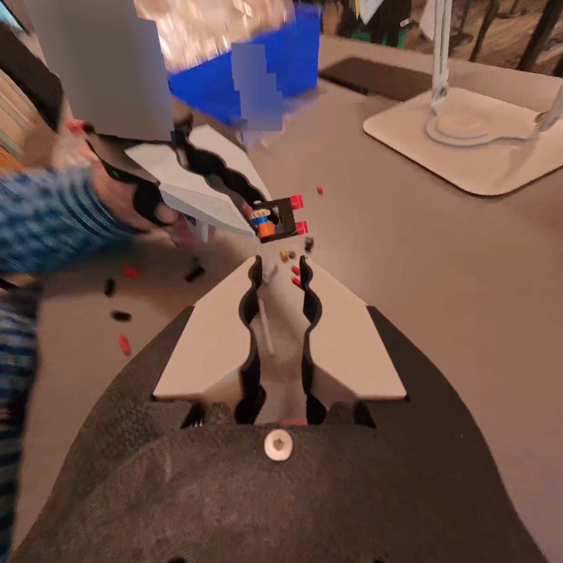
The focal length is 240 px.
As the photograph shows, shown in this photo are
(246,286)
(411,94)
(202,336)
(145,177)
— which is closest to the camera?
(202,336)

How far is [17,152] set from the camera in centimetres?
298.1

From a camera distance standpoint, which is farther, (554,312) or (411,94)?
(411,94)

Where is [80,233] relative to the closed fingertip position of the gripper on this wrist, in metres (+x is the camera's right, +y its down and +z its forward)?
(-0.235, -0.041, 0.123)

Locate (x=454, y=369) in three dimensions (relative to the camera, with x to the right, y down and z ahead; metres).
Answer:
(0.124, 0.063, 0.169)

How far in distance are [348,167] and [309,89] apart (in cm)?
28.5

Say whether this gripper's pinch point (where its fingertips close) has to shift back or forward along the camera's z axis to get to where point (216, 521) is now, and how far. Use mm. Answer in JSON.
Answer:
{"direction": "back", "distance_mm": 113}

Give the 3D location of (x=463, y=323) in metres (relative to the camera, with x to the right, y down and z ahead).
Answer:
(0.142, 0.033, 0.184)

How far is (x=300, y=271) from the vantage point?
0.127 m

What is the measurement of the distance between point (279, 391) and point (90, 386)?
180 millimetres

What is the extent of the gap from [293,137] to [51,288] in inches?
16.16

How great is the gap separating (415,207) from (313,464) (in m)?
0.280

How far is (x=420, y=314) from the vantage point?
0.195 metres

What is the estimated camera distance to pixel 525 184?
9.64 inches

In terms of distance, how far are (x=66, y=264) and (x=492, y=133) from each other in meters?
0.577

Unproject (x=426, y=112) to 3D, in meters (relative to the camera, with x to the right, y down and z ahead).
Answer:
(0.213, -0.249, 0.347)

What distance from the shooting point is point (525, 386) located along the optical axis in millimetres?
155

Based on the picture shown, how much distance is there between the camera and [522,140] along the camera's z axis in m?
0.276

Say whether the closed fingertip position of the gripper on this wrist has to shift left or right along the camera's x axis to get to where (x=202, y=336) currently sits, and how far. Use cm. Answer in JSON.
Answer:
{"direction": "left", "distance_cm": 2.7}

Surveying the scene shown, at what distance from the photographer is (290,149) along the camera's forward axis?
373 mm

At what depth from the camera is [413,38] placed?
2.423m

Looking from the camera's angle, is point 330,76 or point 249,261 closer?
point 249,261

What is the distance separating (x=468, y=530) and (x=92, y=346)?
0.307 m

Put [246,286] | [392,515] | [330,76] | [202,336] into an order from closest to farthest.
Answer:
1. [392,515]
2. [202,336]
3. [246,286]
4. [330,76]

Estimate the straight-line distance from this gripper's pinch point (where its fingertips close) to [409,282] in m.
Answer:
0.130

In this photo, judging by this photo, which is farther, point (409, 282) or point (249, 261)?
point (409, 282)

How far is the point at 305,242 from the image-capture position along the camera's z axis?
0.833ft
